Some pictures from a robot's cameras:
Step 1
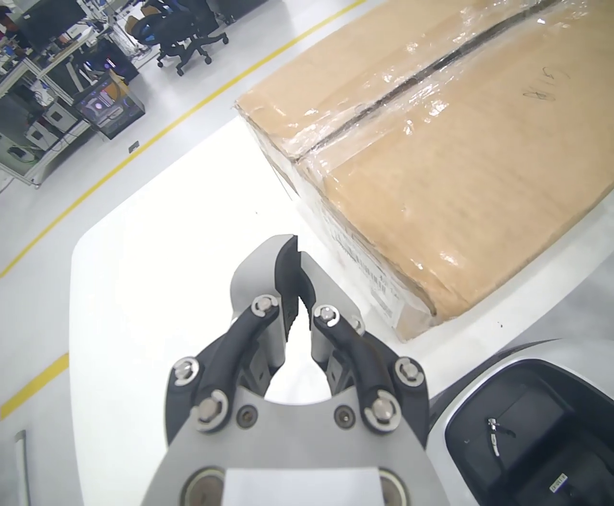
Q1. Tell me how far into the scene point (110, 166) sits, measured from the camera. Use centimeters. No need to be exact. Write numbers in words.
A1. Two hundred centimetres.

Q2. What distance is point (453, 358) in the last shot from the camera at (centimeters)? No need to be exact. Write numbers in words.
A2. Twenty-one centimetres.

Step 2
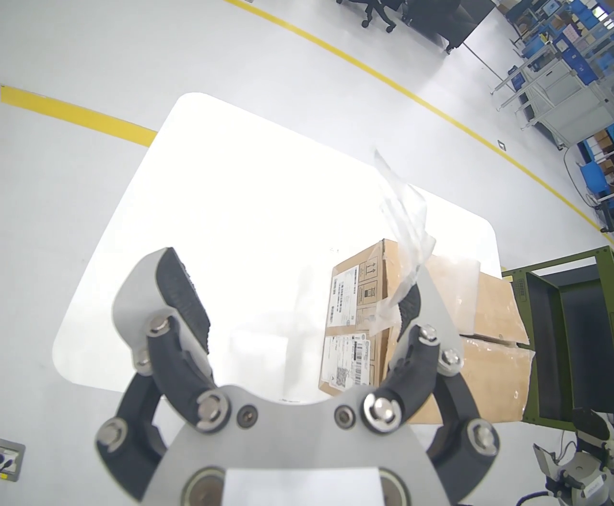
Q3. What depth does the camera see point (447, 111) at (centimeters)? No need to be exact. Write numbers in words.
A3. Two hundred nineteen centimetres.

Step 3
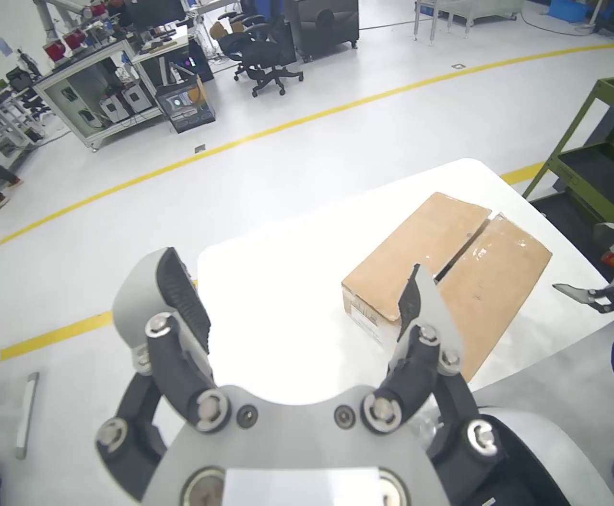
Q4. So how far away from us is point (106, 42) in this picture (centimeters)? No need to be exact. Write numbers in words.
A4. Two hundred twenty-two centimetres.

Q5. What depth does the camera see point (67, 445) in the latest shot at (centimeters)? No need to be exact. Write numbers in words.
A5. One hundred three centimetres.

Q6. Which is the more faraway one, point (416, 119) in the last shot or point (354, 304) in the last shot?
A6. Point (416, 119) in the last shot.

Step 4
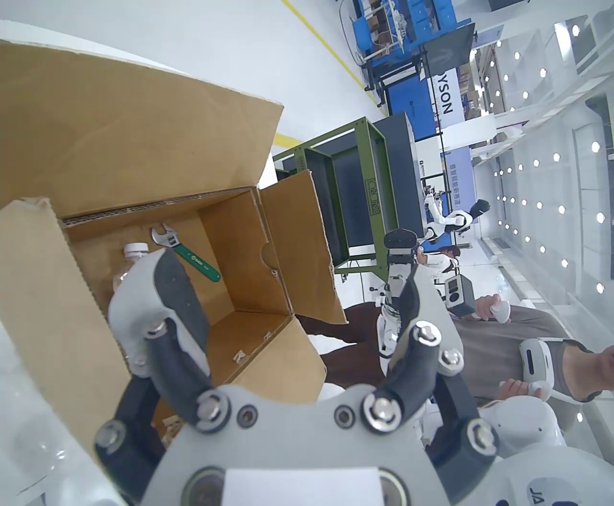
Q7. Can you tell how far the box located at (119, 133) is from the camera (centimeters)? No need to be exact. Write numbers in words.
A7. Seventeen centimetres.

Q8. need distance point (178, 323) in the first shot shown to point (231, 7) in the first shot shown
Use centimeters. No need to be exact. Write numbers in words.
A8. Three hundred seventy-eight centimetres.

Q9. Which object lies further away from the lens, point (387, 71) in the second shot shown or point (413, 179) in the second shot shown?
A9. Point (387, 71) in the second shot shown.

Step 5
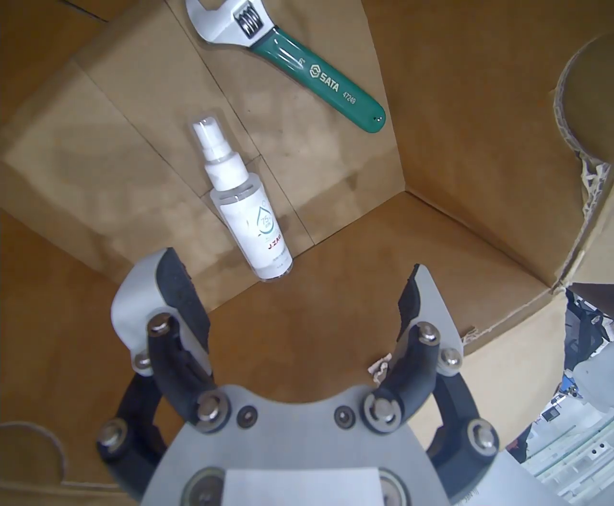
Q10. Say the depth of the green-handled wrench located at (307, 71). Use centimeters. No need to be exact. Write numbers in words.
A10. Fifteen centimetres.

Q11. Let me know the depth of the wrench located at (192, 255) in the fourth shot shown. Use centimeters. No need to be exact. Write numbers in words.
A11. Forty-one centimetres.

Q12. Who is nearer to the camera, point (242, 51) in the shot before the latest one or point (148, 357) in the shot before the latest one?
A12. Point (148, 357) in the shot before the latest one.

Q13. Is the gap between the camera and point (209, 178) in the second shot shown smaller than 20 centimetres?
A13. No.

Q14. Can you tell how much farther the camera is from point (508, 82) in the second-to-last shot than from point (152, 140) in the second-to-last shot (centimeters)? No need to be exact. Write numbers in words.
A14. Four hundred fifty-eight centimetres.

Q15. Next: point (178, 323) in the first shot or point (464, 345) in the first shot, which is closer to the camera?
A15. Point (464, 345) in the first shot.

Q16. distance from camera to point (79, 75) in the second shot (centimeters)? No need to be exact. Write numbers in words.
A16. One hundred centimetres.

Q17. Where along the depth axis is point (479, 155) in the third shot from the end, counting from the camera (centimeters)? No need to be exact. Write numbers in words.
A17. One hundred sixty centimetres.

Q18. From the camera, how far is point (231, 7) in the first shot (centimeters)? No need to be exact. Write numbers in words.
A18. Two hundred forty-nine centimetres.

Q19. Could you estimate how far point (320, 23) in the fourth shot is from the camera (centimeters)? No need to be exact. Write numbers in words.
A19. Two hundred eighty-four centimetres.

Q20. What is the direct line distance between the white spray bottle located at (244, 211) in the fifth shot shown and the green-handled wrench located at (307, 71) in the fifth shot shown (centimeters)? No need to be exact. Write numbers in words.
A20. Ten centimetres.

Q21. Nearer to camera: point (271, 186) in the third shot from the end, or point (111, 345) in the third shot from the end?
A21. Point (111, 345) in the third shot from the end.

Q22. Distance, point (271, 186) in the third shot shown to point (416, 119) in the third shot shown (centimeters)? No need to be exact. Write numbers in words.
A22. One hundred forty centimetres.

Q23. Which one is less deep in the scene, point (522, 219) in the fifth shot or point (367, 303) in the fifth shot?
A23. Point (522, 219) in the fifth shot.

